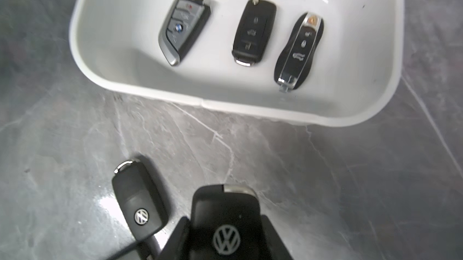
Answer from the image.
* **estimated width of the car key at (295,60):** 2.8 centimetres
